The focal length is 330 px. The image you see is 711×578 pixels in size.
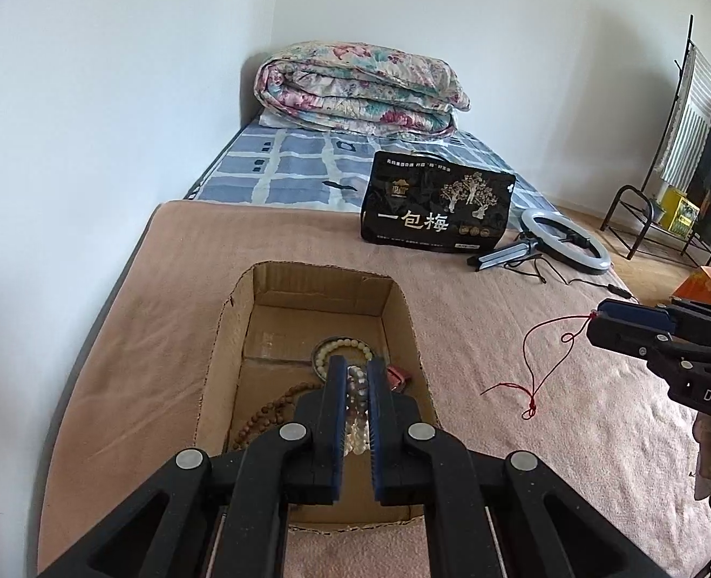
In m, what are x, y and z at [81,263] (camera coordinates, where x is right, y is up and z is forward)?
(-0.315, 0.027, 0.287)

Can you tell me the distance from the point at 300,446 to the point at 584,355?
1.582 ft

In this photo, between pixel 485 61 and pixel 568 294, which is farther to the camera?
pixel 485 61

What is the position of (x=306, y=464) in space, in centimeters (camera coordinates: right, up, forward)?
(-1.2, -4.2, 7.1)

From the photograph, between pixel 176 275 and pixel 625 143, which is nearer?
pixel 176 275

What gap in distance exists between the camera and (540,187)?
176.1 centimetres

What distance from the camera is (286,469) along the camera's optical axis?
2.69 inches

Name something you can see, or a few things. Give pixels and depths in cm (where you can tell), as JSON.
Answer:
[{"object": "folded floral quilt", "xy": [359, 87], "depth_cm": 95.4}, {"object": "pearl necklace", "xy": [356, 406]}, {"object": "clothes rack", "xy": [688, 158]}, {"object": "ring light", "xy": [564, 241]}, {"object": "open cardboard box", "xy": [402, 314], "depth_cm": 33.7}, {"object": "black printed bag", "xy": [437, 212], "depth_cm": 49.2}]

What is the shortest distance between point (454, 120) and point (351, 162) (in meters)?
0.522

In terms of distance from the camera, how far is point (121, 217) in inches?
14.55

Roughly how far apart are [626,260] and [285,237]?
1952 millimetres

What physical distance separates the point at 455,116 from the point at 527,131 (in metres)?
0.811

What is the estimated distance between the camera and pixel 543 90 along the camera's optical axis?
1.352 m

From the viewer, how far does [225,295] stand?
386 mm

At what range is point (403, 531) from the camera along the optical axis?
0.721 ft

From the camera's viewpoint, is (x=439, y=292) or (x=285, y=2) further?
(x=285, y=2)

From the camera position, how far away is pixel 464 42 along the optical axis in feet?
3.943

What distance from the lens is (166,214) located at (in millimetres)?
468
